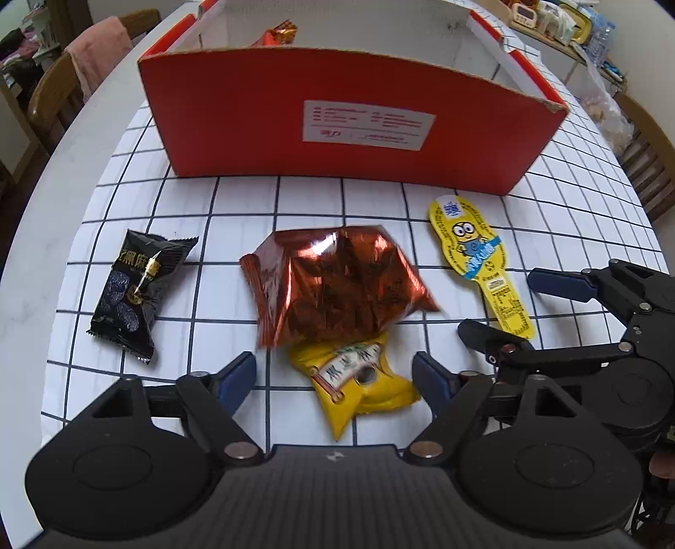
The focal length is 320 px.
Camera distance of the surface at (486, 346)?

Approx. 16.1 centimetres

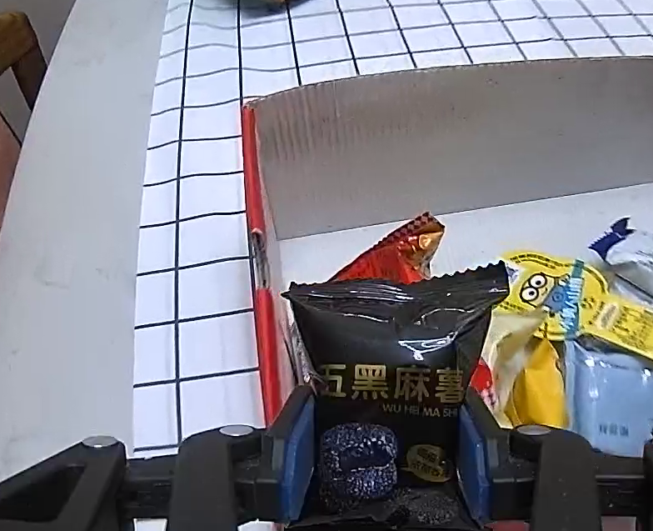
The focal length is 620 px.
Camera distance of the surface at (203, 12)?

Approx. 55.6 centimetres

